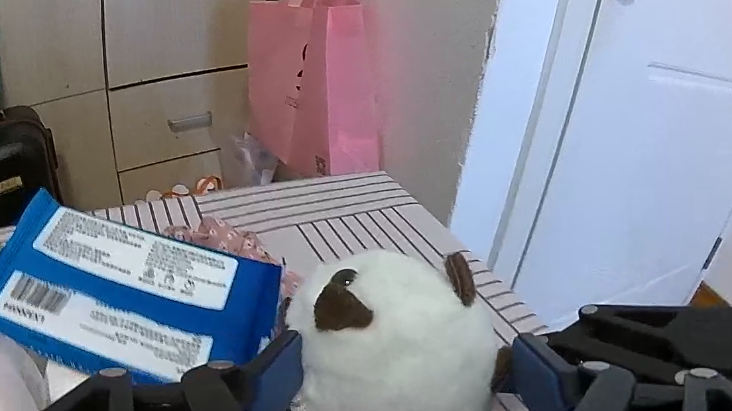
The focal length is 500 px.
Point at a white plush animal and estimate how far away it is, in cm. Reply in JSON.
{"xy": [399, 348], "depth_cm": 13.5}
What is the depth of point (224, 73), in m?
0.973
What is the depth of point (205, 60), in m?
0.928
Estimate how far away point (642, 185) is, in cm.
78.0
